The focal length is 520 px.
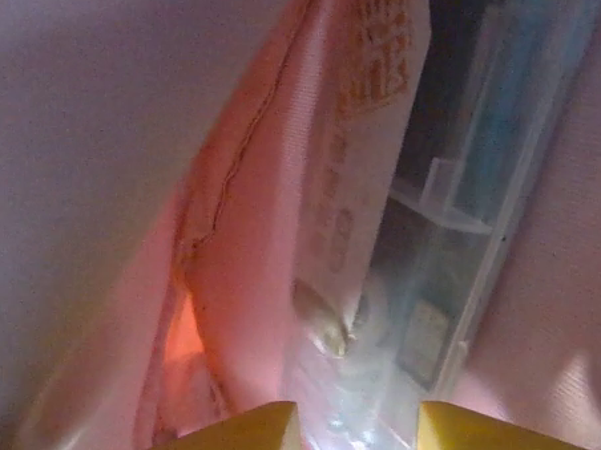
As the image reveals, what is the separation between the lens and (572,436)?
0.085 m

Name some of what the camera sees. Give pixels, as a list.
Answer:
- clear plastic pack (415,217)
- student bag (84,110)

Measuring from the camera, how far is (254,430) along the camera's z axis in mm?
78

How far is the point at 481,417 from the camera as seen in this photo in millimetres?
78

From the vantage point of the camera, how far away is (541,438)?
0.230ft

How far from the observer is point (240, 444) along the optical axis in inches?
2.92

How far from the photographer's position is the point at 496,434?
0.237 ft
